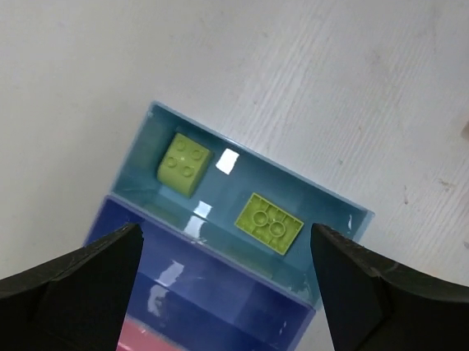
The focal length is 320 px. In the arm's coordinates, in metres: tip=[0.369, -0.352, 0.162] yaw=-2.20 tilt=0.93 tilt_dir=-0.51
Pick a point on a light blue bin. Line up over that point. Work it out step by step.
Light blue bin: pixel (217, 200)
Going straight down, the gripper lands at: (251, 219)
Error right in the picture ≈ -0.032 m
Error up in the picture ≈ 0.016 m
Picture right, in the arm's axes = (cos(yaw), sin(yaw)) = (cos(-2.20), sin(-2.20)) = (-0.589, -0.808)
Picture up, in the arm's axes = (-sin(yaw), cos(yaw)) = (0.808, -0.589)
Move = error right * picture right + error up * picture up = -0.032 * (-0.589, -0.808) + 0.016 * (0.808, -0.589) = (0.032, 0.016) m
Target = tip + move = (0.369, -0.352) + (0.032, 0.016) = (0.401, -0.336) m
Length of the move = sqrt(0.032^2 + 0.016^2) = 0.036 m
Lined up to begin with (within 0.02 m)? 0.036 >= 0.02, so no
